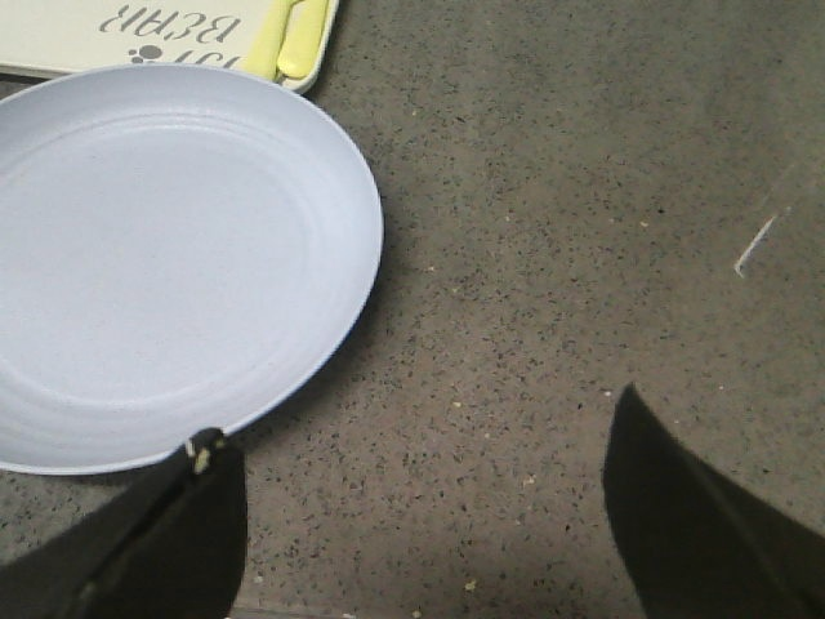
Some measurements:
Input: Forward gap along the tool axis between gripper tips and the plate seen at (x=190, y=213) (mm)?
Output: About 224 mm
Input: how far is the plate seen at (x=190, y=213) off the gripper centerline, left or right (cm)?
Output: 11.7 cm to the left
